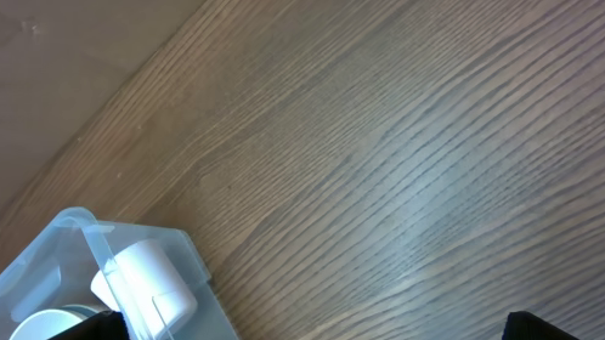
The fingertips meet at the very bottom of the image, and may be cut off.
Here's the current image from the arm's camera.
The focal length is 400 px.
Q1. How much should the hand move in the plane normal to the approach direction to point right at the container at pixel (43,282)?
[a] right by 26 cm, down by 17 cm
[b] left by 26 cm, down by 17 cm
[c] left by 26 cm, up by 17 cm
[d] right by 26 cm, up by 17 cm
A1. b

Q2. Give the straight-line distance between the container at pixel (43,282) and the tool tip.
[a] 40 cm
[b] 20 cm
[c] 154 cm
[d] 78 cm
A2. a

